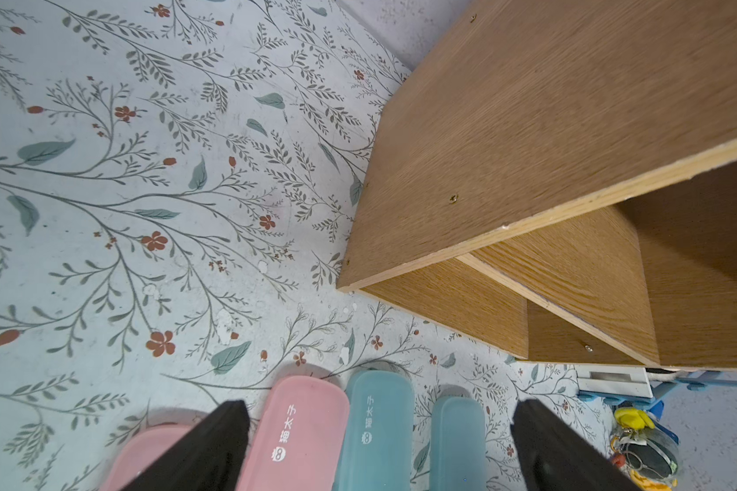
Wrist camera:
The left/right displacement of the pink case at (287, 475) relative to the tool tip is 7.9 centimetres to the left.
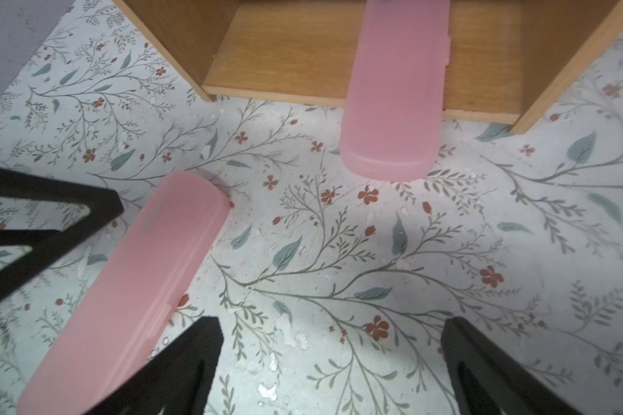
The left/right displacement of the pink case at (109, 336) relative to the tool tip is 18.1 centimetres to the left.
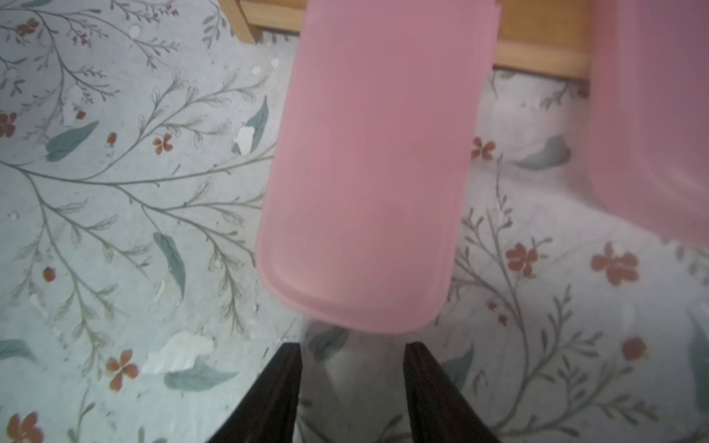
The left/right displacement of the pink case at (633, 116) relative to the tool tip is 9.5 centimetres to the right.
